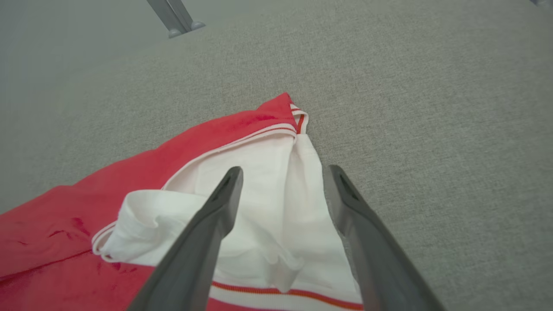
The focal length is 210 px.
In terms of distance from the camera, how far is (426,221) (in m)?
0.138

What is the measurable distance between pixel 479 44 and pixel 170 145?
11.44 inches

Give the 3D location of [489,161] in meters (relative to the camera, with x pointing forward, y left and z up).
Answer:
(0.144, -0.148, -0.005)

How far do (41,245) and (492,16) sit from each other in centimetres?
46.0

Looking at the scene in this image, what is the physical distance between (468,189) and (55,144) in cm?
40.9

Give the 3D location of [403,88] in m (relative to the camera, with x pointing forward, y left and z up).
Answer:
(0.181, -0.108, 0.057)

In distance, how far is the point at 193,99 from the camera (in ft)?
0.735

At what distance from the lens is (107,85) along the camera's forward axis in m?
0.277

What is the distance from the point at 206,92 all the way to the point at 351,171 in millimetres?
164

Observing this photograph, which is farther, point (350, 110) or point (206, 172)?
point (350, 110)

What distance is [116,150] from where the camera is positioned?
0.216 m

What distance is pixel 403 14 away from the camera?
0.221 meters

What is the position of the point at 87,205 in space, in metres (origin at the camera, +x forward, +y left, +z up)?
(0.172, 0.157, -0.042)

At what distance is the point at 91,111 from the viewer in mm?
258

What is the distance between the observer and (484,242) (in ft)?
0.417

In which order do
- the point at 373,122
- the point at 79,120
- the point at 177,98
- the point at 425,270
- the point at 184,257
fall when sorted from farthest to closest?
the point at 79,120, the point at 177,98, the point at 373,122, the point at 425,270, the point at 184,257

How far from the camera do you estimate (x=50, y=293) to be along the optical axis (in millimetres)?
158

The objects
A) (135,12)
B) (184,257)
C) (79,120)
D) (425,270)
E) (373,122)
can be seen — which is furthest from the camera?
(135,12)

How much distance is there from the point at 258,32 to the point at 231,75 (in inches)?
2.96

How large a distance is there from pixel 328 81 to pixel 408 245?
0.146m

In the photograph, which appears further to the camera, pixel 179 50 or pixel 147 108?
pixel 179 50

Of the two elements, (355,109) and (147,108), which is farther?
(147,108)

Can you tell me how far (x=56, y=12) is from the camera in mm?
489
